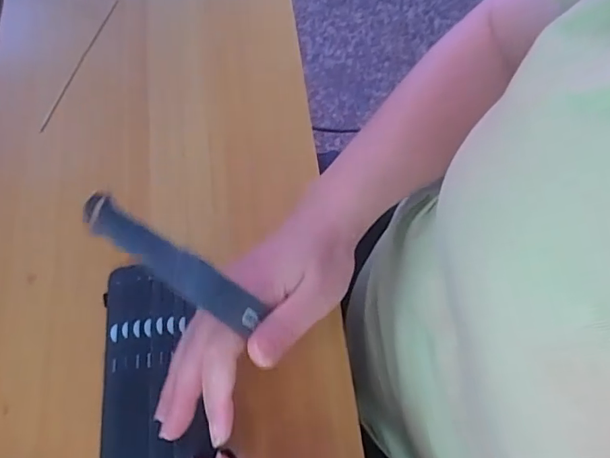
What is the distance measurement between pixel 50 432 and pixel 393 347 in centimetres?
22.3

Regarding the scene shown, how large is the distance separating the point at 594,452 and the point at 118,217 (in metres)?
0.238

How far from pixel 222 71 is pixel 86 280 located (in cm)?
22.5

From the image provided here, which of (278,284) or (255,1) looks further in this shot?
(255,1)

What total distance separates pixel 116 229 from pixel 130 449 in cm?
13.3

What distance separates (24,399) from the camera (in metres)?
0.310

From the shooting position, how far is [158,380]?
0.317 m

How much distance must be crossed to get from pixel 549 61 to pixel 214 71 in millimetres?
292

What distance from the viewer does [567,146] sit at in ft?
0.709

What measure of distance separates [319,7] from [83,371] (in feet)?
3.856

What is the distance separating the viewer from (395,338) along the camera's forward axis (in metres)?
0.346

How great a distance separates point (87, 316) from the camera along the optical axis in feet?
1.078

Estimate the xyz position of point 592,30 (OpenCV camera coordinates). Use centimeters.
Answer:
(11.5, -8.2, 22.4)

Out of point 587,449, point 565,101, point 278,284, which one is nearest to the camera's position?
point 587,449

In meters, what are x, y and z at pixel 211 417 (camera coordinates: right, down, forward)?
(-0.047, 0.090, 0.252)

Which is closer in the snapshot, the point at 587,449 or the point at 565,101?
the point at 587,449

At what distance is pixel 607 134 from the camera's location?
207mm

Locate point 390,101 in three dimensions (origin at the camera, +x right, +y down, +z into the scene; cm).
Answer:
(6.0, -9.5, 38.2)

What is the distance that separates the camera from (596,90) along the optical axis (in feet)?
0.702

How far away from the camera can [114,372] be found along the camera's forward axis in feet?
1.032

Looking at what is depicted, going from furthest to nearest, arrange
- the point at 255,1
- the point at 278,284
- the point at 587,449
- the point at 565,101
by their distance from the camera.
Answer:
1. the point at 255,1
2. the point at 278,284
3. the point at 565,101
4. the point at 587,449

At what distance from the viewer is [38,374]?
1.033 feet
